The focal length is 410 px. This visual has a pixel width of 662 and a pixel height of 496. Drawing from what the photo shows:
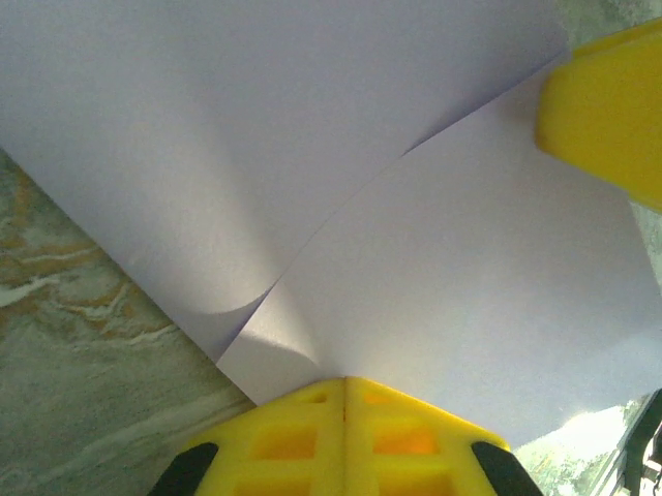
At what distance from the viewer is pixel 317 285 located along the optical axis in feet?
0.275

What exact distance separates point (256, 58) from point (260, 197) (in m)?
0.023

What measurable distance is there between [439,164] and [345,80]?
0.109ft

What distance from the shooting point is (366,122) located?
0.271 feet

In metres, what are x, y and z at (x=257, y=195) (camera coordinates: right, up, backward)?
(-0.014, 0.009, -0.071)

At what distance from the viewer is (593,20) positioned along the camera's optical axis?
0.424 ft

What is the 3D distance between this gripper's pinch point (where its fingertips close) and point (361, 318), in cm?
1.9

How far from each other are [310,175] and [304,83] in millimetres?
16

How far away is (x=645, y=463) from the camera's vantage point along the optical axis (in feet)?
0.958

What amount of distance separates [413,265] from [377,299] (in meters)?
0.013

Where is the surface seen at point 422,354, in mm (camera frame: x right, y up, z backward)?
(23, -28, -107)

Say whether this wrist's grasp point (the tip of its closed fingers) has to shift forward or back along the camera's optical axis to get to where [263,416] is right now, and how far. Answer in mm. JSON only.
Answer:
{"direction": "back", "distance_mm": 21}

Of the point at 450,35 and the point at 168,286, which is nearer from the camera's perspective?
the point at 168,286

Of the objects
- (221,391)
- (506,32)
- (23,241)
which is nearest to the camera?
(23,241)

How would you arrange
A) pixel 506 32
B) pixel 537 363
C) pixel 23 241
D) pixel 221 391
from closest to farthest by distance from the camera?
pixel 23 241
pixel 221 391
pixel 506 32
pixel 537 363

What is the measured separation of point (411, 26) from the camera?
0.084 meters

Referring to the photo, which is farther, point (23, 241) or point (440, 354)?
point (440, 354)

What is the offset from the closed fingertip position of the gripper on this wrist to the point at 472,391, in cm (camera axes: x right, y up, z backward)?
(4.0, -0.8, -2.9)

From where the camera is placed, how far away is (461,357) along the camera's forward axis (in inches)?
4.57

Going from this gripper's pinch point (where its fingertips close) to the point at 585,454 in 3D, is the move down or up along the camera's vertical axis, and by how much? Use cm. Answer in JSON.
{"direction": "down", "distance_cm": 8.2}

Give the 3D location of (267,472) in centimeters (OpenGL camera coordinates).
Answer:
(-1.0, -3.2, -5.8)

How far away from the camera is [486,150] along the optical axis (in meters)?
0.108

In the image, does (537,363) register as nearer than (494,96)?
No

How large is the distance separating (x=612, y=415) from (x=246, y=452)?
269 mm

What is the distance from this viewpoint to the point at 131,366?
2.54 inches

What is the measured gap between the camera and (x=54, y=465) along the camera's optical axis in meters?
0.061

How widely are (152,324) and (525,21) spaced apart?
0.117 metres
